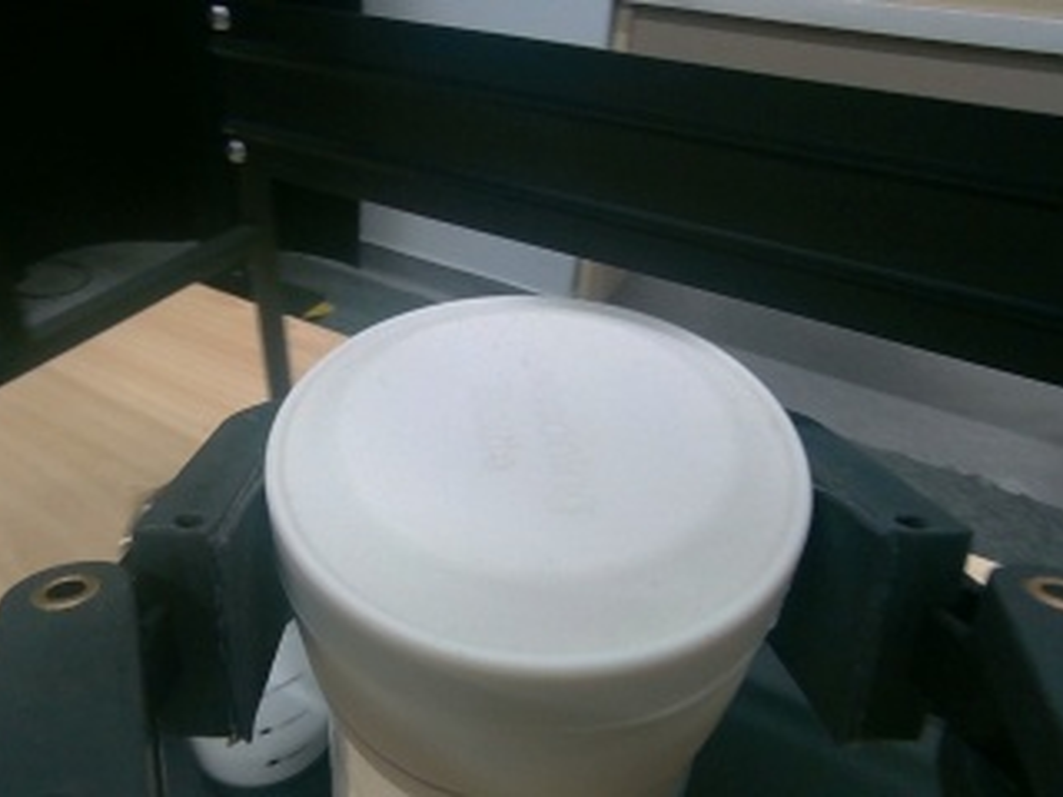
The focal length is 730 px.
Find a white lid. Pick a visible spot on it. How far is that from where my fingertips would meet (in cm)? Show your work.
Where the fingertips would meet: at (505, 441), depth ≈ 11.2 cm
White lid: at (539, 476), depth ≈ 7.6 cm
Forward = object depth - fingertip depth = 7.6 - 11.2 = -3.6 cm
Right of the fingertips ≈ 0.1 cm
Down from the fingertips ≈ 0.2 cm
Distance = √(forward² + right² + down²) = √((-3.6)² + 0.1² + 0.2²) = 3.6 cm
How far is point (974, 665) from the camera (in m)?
0.07
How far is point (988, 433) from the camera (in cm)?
152.1
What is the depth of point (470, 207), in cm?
25.7
